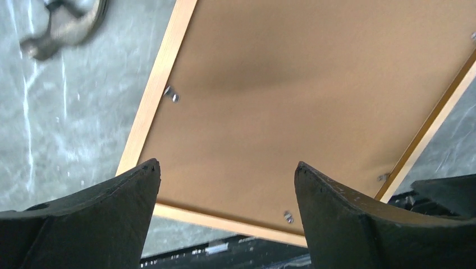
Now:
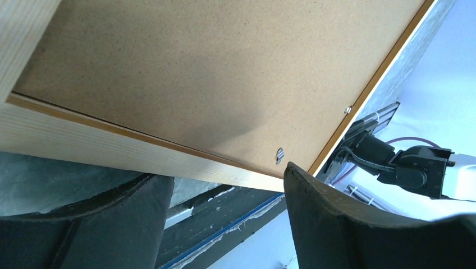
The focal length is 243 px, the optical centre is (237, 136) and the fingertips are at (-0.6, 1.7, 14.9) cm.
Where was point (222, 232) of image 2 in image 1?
[262, 268]
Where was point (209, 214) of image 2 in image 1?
[244, 252]
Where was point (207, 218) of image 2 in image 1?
[244, 254]
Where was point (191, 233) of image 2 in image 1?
[233, 262]
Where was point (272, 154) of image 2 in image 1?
[280, 214]
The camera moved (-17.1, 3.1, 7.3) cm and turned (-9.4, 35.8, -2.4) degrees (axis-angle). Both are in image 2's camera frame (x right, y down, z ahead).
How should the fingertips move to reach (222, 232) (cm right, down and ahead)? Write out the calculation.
In image 1: (262, 268)
Lens distortion: small
With the camera's turn undone = (262, 268) rotated by (9.4, -35.8, 2.4) degrees = (96, 232)
Disparity in x = 96 - 222 = -126 px
Pixels from centre = 96 - 237 = -141 px
Depth = (focal length · move right - pixels from centre · move ahead) / disparity = (243 · (-17.1) - (-141) · 7.3) / (-126) = (-4155.3 - (-1029.3)) / (-126) = -3126 / (-126) = 24.8 cm
Right of the camera = (x - centre x) · depth / focal length = (222 - 237) · 24.8 / 243 = -1.5 cm
Down from the camera = (y - centre y) · depth / focal length = (232 - 136) · 24.8 / 243 = 9.8 cm
From the fingertips = (right, down, depth) - fingertips = (-1.5, 9.8, 24.8) - (-0.6, 1.7, 14.9) = (-0.9, 8.1, 9.9) cm
Between the fingers? no
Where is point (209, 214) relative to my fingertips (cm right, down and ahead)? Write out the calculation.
In image 1: (244, 252)
Lens distortion: small
With the camera's turn undone = (244, 252) rotated by (9.4, -35.8, 2.4) degrees = (72, 220)
Disparity in x = 72 - 209 = -137 px
Pixels from centre = 72 - 237 = -165 px
Depth = (focal length · move right - pixels from centre · move ahead) / disparity = (243 · (-17.1) - (-165) · 7.3) / (-137) = (-4155.3 - (-1204.5)) / (-137) = -2950.8 / (-137) = 21.5 cm
Right of the camera = (x - centre x) · depth / focal length = (209 - 237) · 21.5 / 243 = -2.5 cm
Down from the camera = (y - centre y) · depth / focal length = (214 - 136) · 21.5 / 243 = 6.9 cm
From the fingertips = (right, down, depth) - fingertips = (-2.5, 6.9, 21.5) - (-0.6, 1.7, 14.9) = (-1.9, 5.2, 6.6) cm
Between the fingers? no
